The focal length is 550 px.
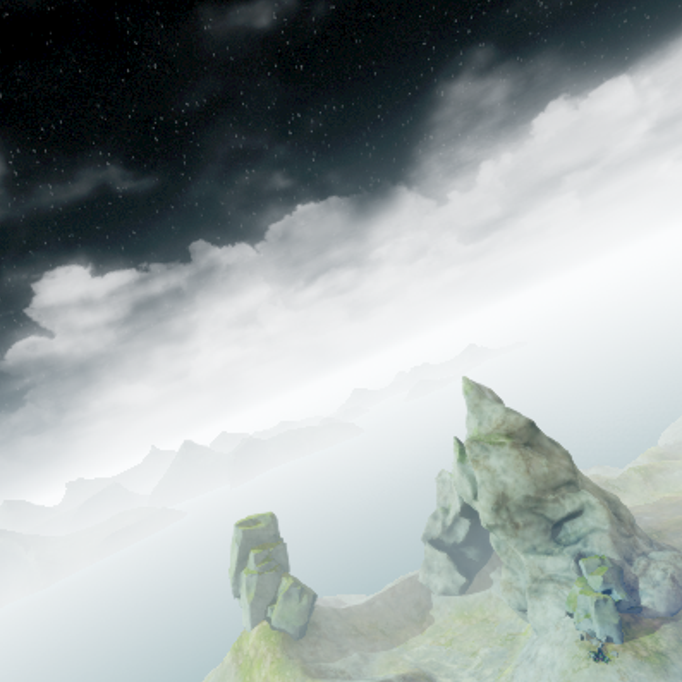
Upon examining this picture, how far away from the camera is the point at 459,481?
74.7 m

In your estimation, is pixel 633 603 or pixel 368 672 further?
pixel 368 672

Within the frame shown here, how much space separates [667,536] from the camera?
7369 cm

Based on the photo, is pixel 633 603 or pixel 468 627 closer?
pixel 633 603

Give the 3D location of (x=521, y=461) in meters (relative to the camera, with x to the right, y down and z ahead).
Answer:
(21.38, 14.61, 65.75)

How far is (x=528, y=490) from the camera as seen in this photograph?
212 feet

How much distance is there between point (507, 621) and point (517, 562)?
1117 cm

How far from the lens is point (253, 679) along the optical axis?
229 feet

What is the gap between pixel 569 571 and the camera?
195 ft

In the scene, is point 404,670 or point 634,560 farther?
point 404,670

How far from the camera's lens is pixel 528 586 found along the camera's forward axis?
6030 centimetres

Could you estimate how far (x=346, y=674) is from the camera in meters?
68.3

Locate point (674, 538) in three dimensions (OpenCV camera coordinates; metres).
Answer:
(43.74, 26.33, 72.90)

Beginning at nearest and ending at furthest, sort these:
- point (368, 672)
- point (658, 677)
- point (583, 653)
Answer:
point (658, 677) → point (583, 653) → point (368, 672)

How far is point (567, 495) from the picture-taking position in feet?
213

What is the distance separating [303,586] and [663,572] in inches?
1786

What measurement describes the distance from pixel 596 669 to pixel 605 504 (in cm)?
1855

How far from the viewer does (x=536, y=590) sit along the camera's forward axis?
6001cm

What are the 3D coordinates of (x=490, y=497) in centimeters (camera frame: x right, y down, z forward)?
(1777, 1896, 6549)

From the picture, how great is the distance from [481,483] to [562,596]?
14.5 meters

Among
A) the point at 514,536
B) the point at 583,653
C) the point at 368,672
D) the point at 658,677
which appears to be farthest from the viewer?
the point at 368,672

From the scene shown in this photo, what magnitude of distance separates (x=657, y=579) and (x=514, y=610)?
17561 millimetres

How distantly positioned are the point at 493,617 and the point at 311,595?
25.1 meters
